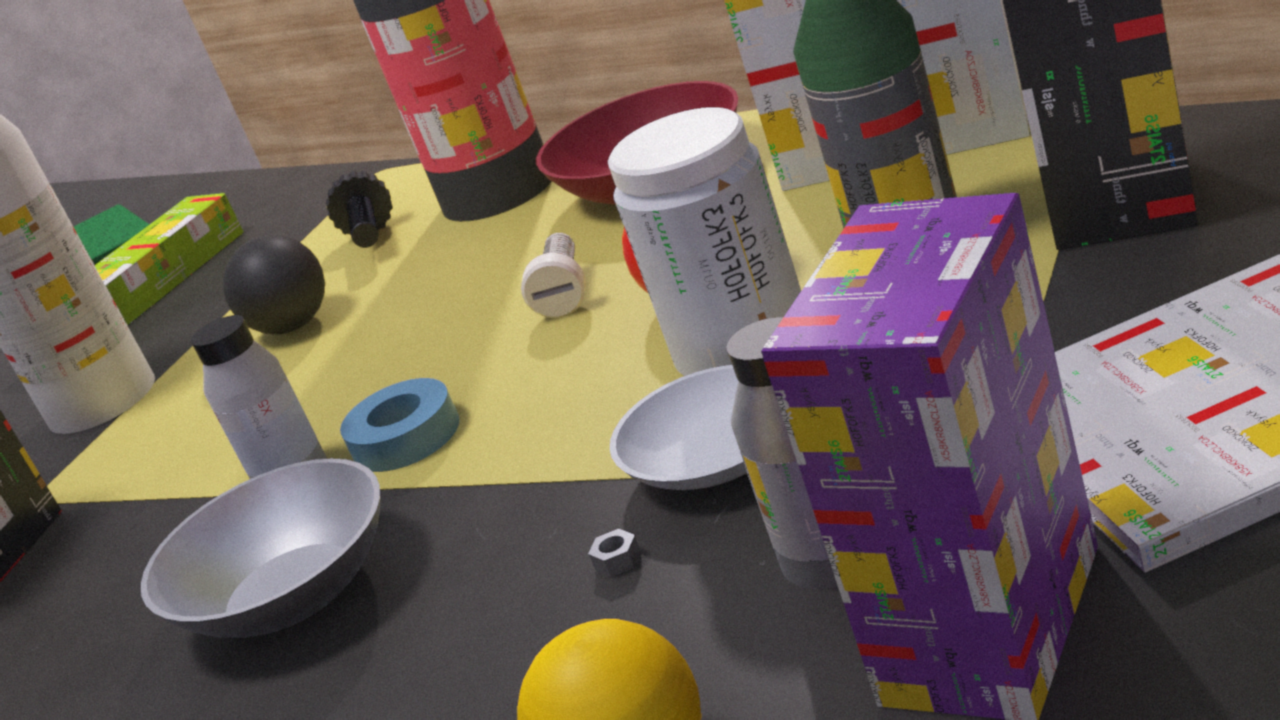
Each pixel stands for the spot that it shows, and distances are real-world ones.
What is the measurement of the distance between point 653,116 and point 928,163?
0.324 metres

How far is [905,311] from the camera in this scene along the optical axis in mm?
492

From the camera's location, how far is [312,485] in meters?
0.804

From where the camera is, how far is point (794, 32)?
937mm

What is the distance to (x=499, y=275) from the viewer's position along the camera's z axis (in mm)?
1024

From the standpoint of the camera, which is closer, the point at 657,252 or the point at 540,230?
the point at 657,252

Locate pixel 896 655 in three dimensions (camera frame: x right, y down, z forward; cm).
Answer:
(9.1, 10.5, 55.4)

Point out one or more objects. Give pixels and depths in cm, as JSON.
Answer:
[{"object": "bowl", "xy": [682, 433], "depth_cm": 77.3}, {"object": "jar", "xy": [703, 232], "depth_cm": 75.9}]

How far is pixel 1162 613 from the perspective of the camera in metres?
0.569

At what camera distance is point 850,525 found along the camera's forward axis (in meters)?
0.528

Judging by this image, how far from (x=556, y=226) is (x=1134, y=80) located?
428mm

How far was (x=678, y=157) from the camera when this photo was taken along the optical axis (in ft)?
2.465

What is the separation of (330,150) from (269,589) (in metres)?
1.113

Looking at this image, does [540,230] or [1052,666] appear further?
[540,230]

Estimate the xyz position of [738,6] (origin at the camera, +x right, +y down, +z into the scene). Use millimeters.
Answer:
(59, -211, 934)

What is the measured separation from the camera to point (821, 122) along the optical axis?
0.834 metres

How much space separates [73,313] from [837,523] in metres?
0.637

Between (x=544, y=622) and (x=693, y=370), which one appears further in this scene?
(x=693, y=370)
